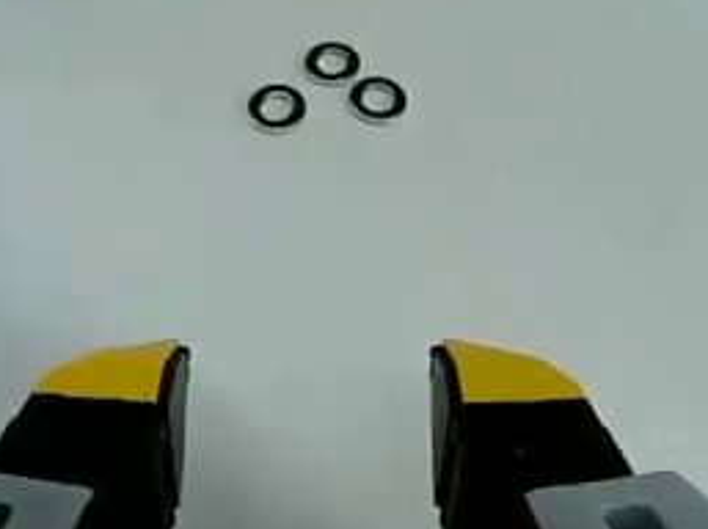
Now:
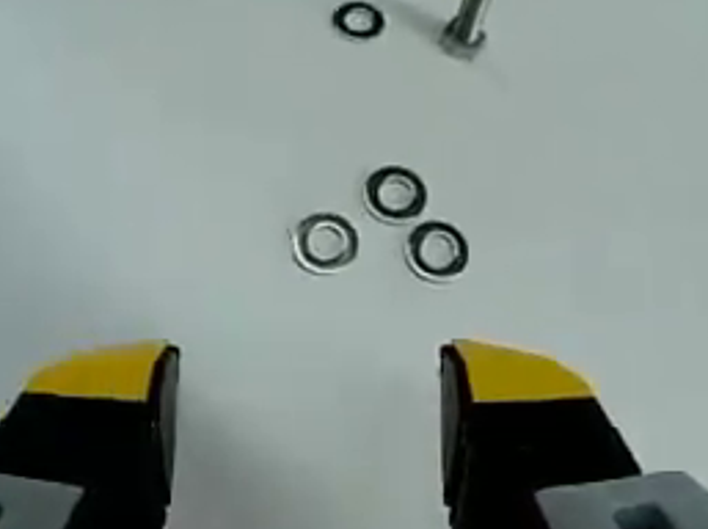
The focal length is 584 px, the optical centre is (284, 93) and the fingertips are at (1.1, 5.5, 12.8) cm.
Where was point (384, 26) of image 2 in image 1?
out of view
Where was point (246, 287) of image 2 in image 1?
[216, 186]
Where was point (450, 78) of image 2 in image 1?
out of view
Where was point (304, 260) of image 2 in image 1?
[258, 124]
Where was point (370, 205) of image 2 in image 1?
[311, 74]
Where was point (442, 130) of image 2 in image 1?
[365, 12]
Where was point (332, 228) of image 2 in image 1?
[280, 96]
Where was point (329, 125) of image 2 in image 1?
[265, 23]
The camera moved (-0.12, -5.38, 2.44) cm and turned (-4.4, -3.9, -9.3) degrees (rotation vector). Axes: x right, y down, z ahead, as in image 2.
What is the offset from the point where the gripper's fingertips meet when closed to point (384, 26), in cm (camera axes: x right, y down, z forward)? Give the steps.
Match in image 1: out of view, so can't triangulate
Depth by eye ≈ 21.8 cm
Right of the camera = (x - centre x) × depth / focal length = (384 - 284) × 21.8 / 584 = 3.7 cm
Down from the camera = (y - centre y) × depth / focal length = (26 - 93) × 21.8 / 584 = -2.5 cm
Offset = (right, down, depth) - fingertips = (3.7, -2.5, 21.8) - (1.1, 5.5, 12.8) = (2.6, -8.0, 9.0) cm
Between the fingers? no
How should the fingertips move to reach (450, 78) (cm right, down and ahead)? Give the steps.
Match in image 1: out of view, so can't triangulate
Depth by eye ≈ 20.5 cm
Right of the camera ≈ 6.0 cm
Down from the camera ≈ -0.5 cm
Offset = (right, down, depth) - fingertips = (6.0, -0.5, 20.5) - (1.1, 5.5, 12.8) = (4.9, -6.0, 7.7) cm
Between the fingers? no
